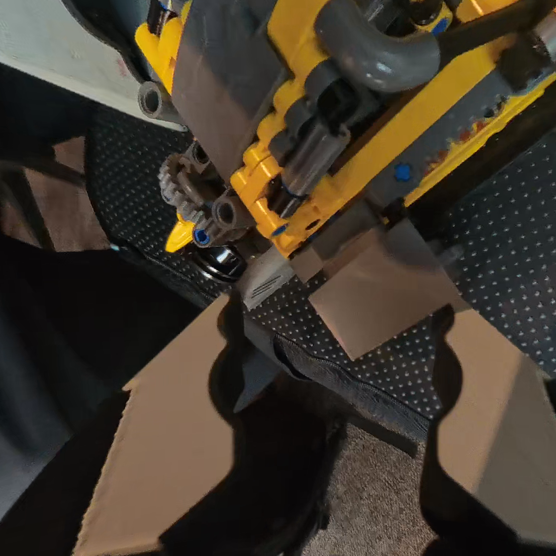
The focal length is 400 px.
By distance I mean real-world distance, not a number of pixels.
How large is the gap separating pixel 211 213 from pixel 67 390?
0.202 metres

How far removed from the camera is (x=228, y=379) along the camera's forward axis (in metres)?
0.100

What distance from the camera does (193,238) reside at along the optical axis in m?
0.129

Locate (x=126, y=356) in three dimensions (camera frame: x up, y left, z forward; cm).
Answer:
(-5.7, 10.1, 29.3)

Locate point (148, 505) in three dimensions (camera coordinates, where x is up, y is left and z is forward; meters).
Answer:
(-0.038, 0.021, 0.065)

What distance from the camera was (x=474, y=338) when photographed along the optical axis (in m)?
0.099

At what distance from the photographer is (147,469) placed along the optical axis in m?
0.072

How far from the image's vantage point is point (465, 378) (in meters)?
0.086

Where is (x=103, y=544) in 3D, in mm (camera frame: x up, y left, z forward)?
(-40, 26, 60)

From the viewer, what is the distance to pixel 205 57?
0.297 feet

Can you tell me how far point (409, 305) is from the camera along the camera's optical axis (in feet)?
0.344

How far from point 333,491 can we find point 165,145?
88.7cm

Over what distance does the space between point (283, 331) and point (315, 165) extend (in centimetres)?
11.7

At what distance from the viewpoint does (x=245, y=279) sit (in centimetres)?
15.0

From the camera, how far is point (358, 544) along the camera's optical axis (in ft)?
2.766
